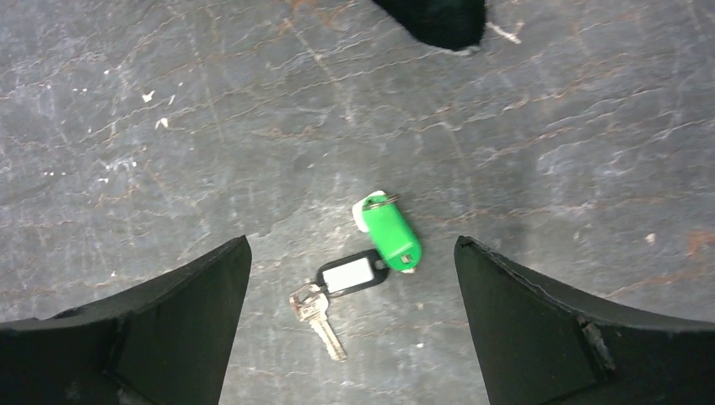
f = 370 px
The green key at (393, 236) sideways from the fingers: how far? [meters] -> right 0.023 m
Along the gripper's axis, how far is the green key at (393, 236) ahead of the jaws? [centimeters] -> 3.8 cm
